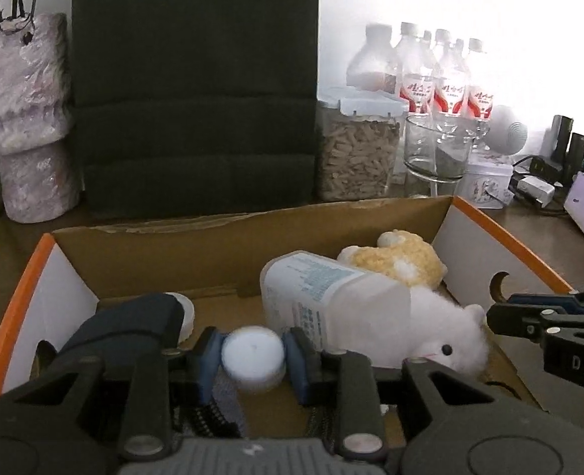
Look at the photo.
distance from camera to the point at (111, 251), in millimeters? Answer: Roughly 242 millimeters.
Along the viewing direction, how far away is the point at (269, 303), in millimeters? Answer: Roughly 220 millimeters.
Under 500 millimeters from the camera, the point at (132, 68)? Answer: Yes.
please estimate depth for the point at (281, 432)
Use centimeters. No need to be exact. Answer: Roughly 19 centimeters.
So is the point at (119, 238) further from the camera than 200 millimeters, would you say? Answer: Yes.
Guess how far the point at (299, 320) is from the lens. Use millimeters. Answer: Roughly 195 millimeters.
